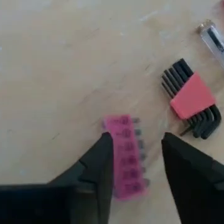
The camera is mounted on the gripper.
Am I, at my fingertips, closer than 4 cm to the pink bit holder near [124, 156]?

yes

